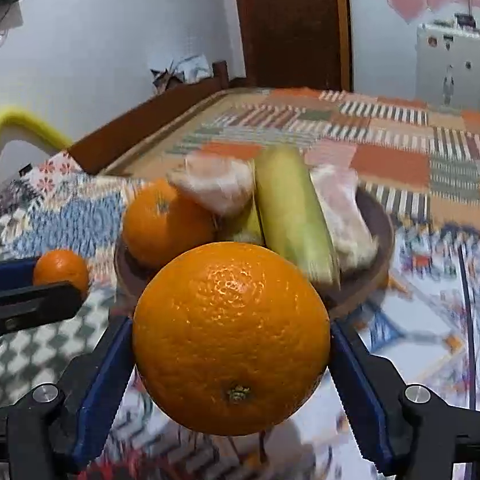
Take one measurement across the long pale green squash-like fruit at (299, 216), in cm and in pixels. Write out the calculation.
Physical size ~ 3.6 cm
Endpoints: (262, 228), (322, 210)
Apparent size = sqrt((322 - 262)**2 + (228 - 210)**2) = 63 px
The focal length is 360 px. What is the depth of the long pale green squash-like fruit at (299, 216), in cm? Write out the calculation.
Distance = focal length * physical size / apparent size = 360 * 3.6 / 63 = 20.6 cm
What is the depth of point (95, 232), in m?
0.32
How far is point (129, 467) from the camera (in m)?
0.14
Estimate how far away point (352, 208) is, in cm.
23.4
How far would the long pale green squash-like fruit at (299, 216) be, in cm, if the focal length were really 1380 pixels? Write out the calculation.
Distance = focal length * physical size / apparent size = 1380 * 3.6 / 63 = 78.9 cm
